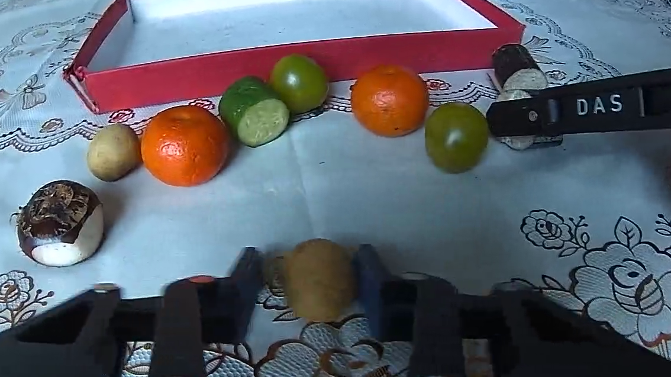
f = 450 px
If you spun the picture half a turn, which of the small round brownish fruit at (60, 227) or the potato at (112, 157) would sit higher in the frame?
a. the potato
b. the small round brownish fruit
b

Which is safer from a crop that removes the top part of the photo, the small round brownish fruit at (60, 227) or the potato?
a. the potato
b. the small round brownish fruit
b

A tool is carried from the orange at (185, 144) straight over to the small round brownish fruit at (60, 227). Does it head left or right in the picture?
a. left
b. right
a

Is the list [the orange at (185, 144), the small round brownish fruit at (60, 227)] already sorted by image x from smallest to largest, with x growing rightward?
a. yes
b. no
b

